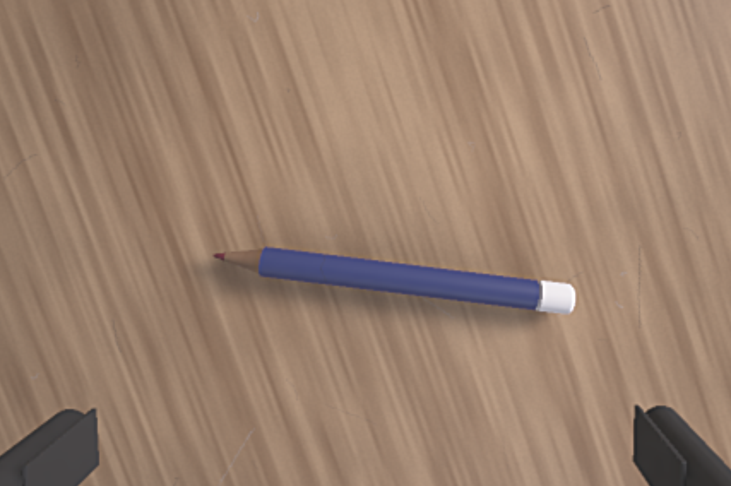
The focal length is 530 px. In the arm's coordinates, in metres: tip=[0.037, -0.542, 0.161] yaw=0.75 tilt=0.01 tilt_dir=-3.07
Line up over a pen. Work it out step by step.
Pen: pixel (404, 279)
Spot straight below the gripper: (388, 316)
Offset right in the picture ≈ 0.004 m
Offset up in the picture ≈ 0.014 m
Picture right, in the arm's axes = (cos(yaw), sin(yaw)) = (cos(0.75), sin(0.75)) = (0.732, 0.682)
Picture up, in the arm's axes = (-sin(yaw), cos(yaw)) = (-0.682, 0.732)
Move = offset right × picture right + offset up × picture up = 0.004 × (0.732, 0.682) + 0.014 × (-0.682, 0.732) = (-0.007, 0.013) m
Target = tip + move = (0.037, -0.542) + (-0.007, 0.013) = (0.030, -0.529) m
Distance to move = √((-0.007)² + 0.013²) = 0.015 m
Lined up already (within 0.02 m)? 0.015 < 0.02, so yes
